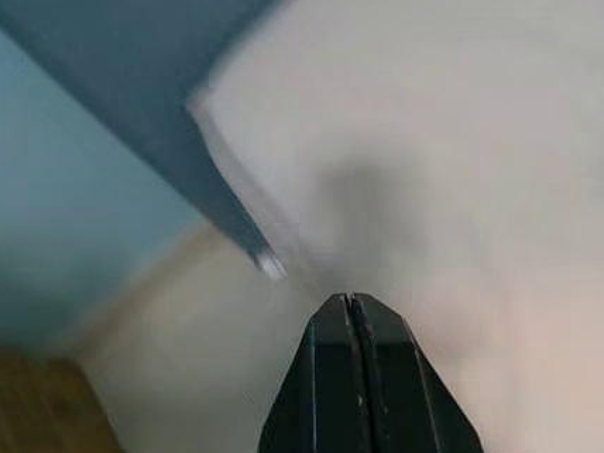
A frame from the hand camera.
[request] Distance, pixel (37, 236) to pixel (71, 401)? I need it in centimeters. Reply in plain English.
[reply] The direct distance between pixel (37, 236) and pixel (71, 401) works out to 27.2 centimeters.
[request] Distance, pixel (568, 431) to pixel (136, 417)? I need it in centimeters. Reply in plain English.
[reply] The direct distance between pixel (568, 431) and pixel (136, 417) works out to 74.4 centimeters.
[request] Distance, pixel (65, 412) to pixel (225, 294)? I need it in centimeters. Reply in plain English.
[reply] The direct distance between pixel (65, 412) and pixel (225, 294) works out to 29.8 centimeters.
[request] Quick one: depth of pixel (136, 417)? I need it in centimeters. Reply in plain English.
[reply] Along the camera's viewing axis, pixel (136, 417) is 87.4 centimeters out.
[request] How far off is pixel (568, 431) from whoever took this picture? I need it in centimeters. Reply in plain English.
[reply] From the viewpoint of this photo, pixel (568, 431) is 26.7 centimeters away.
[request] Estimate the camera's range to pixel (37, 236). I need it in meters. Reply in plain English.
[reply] Along the camera's viewing axis, pixel (37, 236) is 0.802 meters out.
